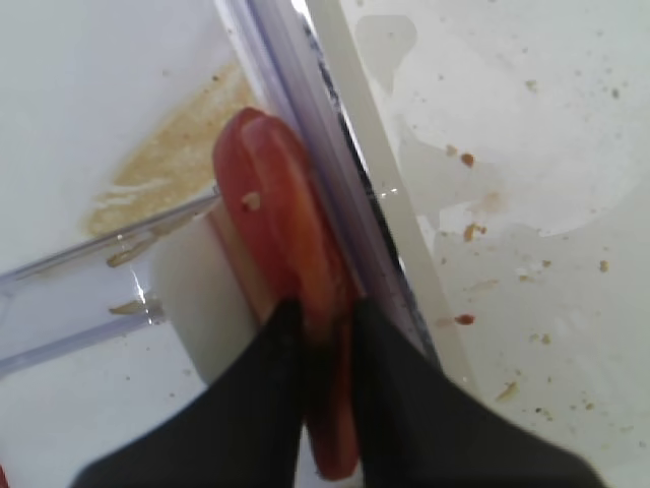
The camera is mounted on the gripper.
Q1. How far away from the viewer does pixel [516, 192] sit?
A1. approx. 0.155 m

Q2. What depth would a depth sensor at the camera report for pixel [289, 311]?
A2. approx. 0.109 m

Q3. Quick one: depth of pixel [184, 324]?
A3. approx. 0.107 m

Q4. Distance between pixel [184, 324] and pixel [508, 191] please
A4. approx. 0.104 m

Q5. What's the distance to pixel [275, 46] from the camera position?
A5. approx. 0.145 m

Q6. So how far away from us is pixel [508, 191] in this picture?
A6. approx. 0.155 m

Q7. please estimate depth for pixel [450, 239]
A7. approx. 0.161 m

